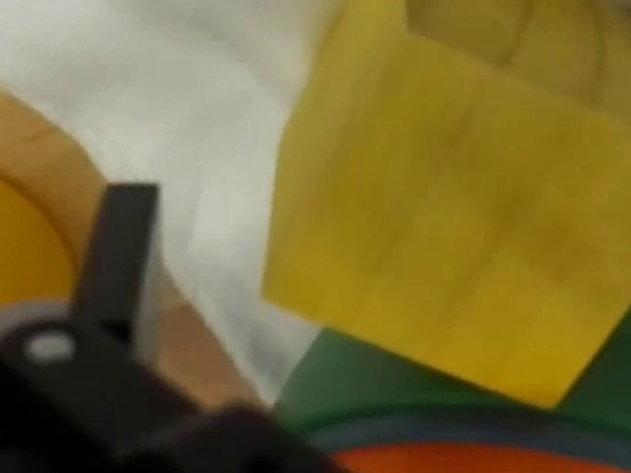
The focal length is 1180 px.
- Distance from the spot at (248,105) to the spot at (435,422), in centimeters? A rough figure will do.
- 7 cm
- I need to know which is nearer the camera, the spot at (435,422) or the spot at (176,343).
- the spot at (435,422)
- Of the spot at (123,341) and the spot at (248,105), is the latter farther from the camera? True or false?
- true
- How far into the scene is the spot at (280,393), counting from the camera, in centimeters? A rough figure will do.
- 25 cm
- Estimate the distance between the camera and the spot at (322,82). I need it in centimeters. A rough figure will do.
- 20 cm
